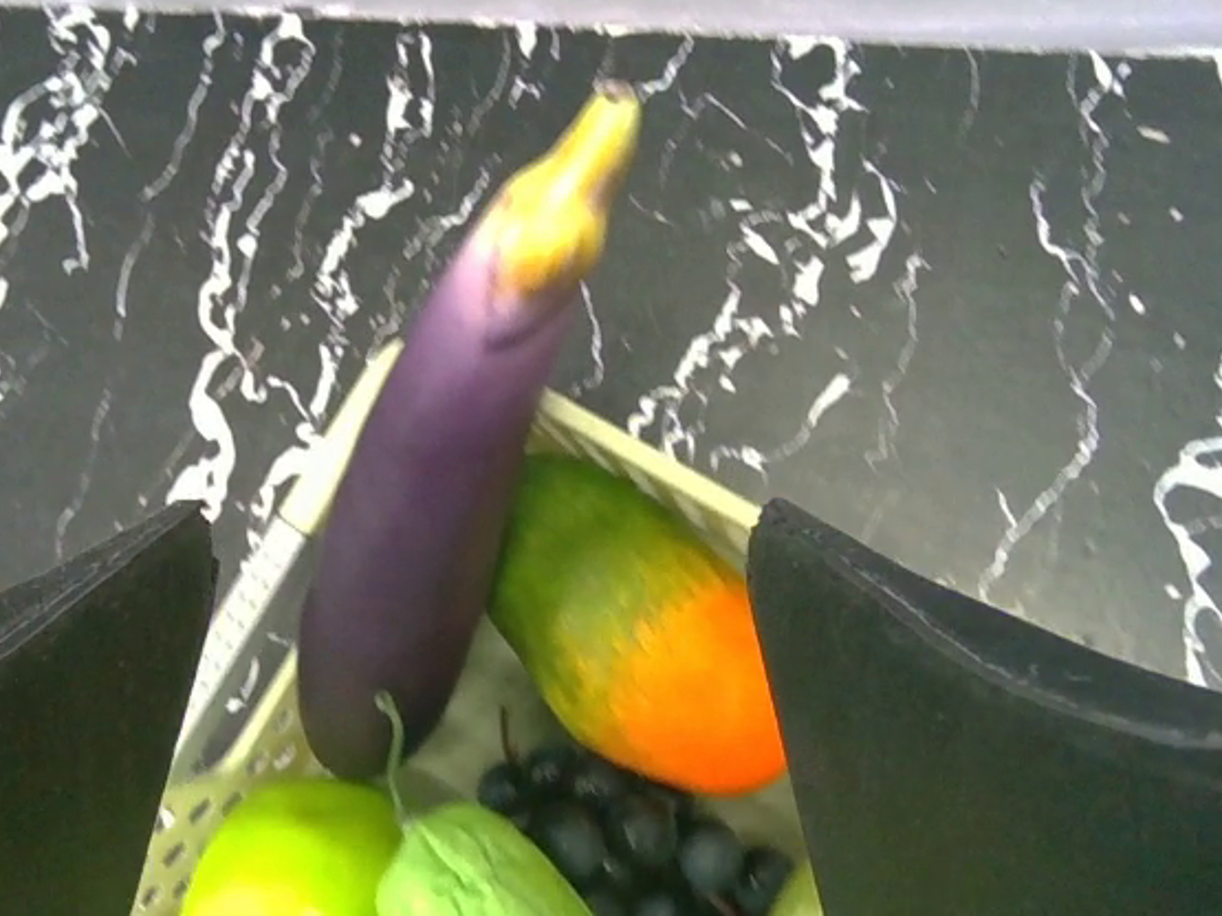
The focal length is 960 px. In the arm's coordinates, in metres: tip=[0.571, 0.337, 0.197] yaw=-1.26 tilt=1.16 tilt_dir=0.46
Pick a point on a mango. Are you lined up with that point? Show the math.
Mango: at (644, 639)
Spot straight below the gripper: (615, 574)
Gap right in the image ≈ 0.007 m
Gap up in the image ≈ -0.017 m
Image right, in the arm's axes = (cos(yaw), sin(yaw)) = (cos(-1.26), sin(-1.26)) = (0.306, -0.952)
Image up, in the arm's axes = (-sin(yaw), cos(yaw)) = (0.952, 0.306)
Move = gap right × image right + gap up × image up = 0.007 × (0.306, -0.952) + (-0.017) × (0.952, 0.306) = (-0.014, -0.012) m
Target = tip + move = (0.571, 0.337) + (-0.014, -0.012) = (0.557, 0.325) m
Distance to move = √((-0.014)² + (-0.012)²) = 0.018 m
Lined up (within 0.02 m)? 0.018 < 0.02, so yes
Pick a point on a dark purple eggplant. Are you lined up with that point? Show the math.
Dark purple eggplant: at (437, 456)
Spot straight below the gripper: (615, 574)
Gap right in the image ≈ -0.028 m
Gap up in the image ≈ 0.023 m
Image right, in the arm's axes = (cos(yaw), sin(yaw)) = (cos(-1.26), sin(-1.26)) = (0.306, -0.952)
Image up, in the arm's axes = (-sin(yaw), cos(yaw)) = (0.952, 0.306)
Move = gap right × image right + gap up × image up = -0.028 × (0.306, -0.952) + 0.023 × (0.952, 0.306) = (0.013, 0.034) m
Target = tip + move = (0.571, 0.337) + (0.013, 0.034) = (0.584, 0.371) m
Distance to move = √(0.013² + 0.034²) = 0.036 m
Lined up (within 0.02 m)? 0.036 ≥ 0.02, so no
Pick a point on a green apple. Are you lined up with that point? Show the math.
Green apple: at (291, 857)
Spot straight below the gripper: (615, 574)
Gap right in the image ≈ -0.086 m
Gap up in the image ≈ -0.071 m
Image right, in the arm's axes = (cos(yaw), sin(yaw)) = (cos(-1.26), sin(-1.26)) = (0.306, -0.952)
Image up, in the arm's axes = (-sin(yaw), cos(yaw)) = (0.952, 0.306)
Move = gap right × image right + gap up × image up = -0.086 × (0.306, -0.952) + (-0.071) × (0.952, 0.306) = (-0.094, 0.060) m
Target = tip + move = (0.571, 0.337) + (-0.094, 0.060) = (0.477, 0.397) m
Distance to move = √((-0.094)² + 0.060²) = 0.112 m
Lined up (within 0.02 m)? 0.112 ≥ 0.02, so no
